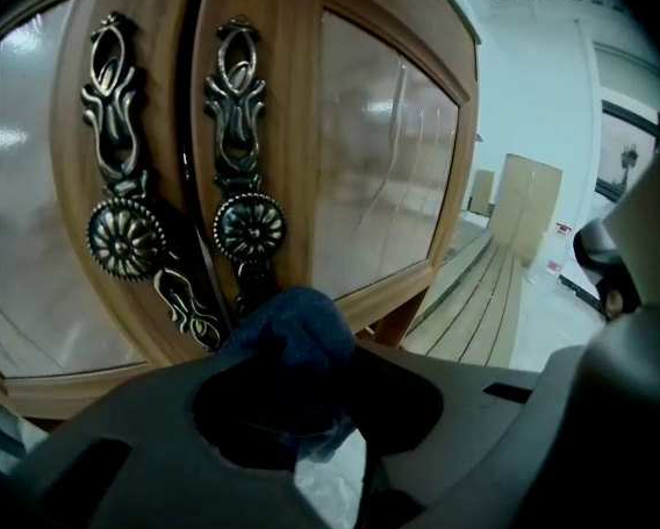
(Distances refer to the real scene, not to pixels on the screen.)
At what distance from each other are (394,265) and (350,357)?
0.11 metres

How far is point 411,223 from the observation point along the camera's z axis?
0.15m

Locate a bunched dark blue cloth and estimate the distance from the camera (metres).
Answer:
(287, 323), 0.080 metres

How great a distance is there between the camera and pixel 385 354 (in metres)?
0.07

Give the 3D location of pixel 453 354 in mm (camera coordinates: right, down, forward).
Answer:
(381, 276, 458)

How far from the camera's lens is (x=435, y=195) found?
0.16m

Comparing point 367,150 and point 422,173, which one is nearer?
point 367,150

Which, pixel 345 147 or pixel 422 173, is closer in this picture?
pixel 345 147

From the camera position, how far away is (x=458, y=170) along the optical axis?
159 millimetres

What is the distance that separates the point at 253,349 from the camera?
0.245ft

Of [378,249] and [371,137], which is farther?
[378,249]

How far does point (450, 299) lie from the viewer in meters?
0.66

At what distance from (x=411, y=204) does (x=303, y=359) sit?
141mm

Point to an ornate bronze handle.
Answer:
(248, 227)

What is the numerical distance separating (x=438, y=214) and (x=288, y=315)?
0.639ft

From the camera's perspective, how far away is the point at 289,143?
2.25 inches

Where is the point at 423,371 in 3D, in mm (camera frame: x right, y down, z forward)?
(35, 40, 57)

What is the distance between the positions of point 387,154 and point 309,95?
64 mm

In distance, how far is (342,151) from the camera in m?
0.08
